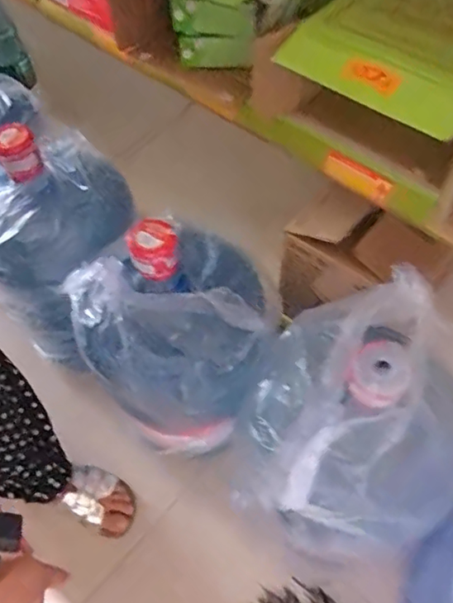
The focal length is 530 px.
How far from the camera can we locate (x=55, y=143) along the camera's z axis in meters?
0.84

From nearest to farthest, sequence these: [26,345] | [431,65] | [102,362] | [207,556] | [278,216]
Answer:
1. [431,65]
2. [102,362]
3. [207,556]
4. [26,345]
5. [278,216]

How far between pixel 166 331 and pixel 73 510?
430mm

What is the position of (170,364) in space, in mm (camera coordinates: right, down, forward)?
(-69, 79, 659)

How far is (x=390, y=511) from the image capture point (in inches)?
21.31

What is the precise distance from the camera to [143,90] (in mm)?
1266

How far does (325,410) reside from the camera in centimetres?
51.5

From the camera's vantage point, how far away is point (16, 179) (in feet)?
2.56

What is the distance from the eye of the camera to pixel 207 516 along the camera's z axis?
0.93 meters

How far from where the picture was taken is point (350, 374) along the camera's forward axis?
1.757ft

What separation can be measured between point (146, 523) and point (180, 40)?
76.8 centimetres

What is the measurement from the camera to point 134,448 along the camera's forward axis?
0.99 metres

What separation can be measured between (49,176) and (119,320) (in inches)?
11.36

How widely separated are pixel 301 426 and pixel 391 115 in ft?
1.04

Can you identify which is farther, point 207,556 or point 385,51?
point 207,556

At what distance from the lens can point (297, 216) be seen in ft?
3.83

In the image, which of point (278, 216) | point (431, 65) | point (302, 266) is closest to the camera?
point (431, 65)

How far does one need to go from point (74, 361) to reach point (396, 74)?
0.75 m

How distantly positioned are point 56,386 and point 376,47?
2.607 feet

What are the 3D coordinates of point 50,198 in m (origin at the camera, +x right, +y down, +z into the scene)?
(-0.262, -0.153, 0.796)

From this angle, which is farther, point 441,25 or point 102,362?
point 102,362

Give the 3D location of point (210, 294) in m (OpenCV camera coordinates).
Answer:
(-0.020, -0.008, 0.669)

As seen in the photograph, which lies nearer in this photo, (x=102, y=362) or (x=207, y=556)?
(x=102, y=362)
